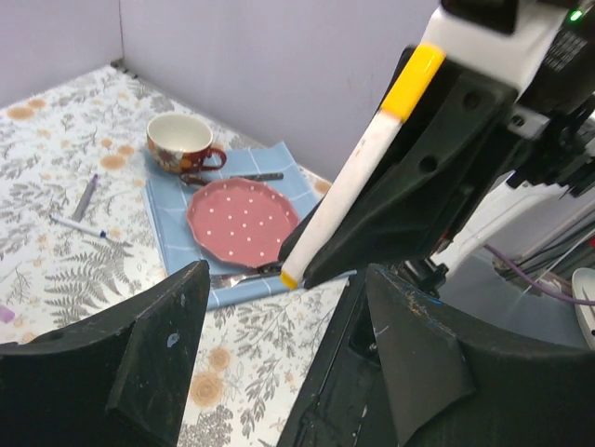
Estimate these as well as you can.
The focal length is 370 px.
Input: The slim white-barrelled marker pen seen at 346,186 vs the flowered ceramic cup seen at 177,140: is the first one farther from the camera?
Output: no
Input: What's the camera depth reading for the spot at pixel 424,400? Reply in plain English.
Output: 85 millimeters from the camera.
Input: Camera distance of the spot at pixel 197,197? Reply in plain English.
Output: Estimated at 628 millimeters.
Input: Which is further into the scene, the spot at pixel 404,200 or the soft blue cloth mat seen at 167,251? Reply in plain English.
Output: It's the soft blue cloth mat seen at 167,251.
Input: How far back from the spot at pixel 56,223 is the spot at pixel 496,241 along the optical axis? Reply in plain English.
Output: Estimated 217 millimeters.
Input: How far is it from the spot at pixel 496,241 over to the soft blue cloth mat seen at 167,251? Reply in plain English.
Output: approx 654 millimeters
Input: What's the length of the vector from the slim white-barrelled marker pen seen at 346,186 to the flowered ceramic cup seen at 177,140? Reply in plain English.
Output: 575 millimeters
Input: Depth reading at the spot at pixel 310,250? Reply in plain English.
Output: 174 millimeters.
